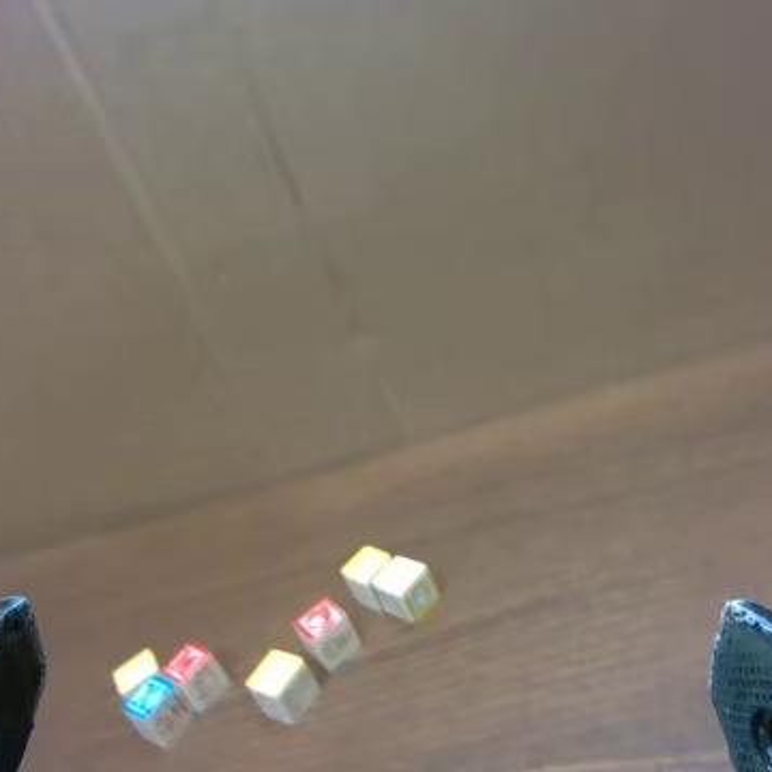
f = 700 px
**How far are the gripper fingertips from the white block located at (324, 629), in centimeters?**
39.6 cm

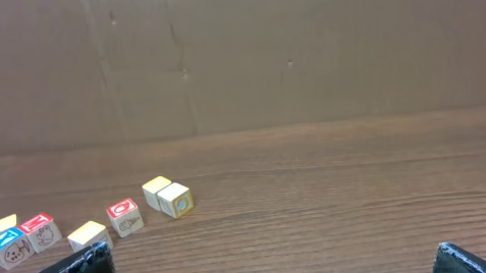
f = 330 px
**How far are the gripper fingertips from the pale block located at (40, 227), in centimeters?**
40.7 cm

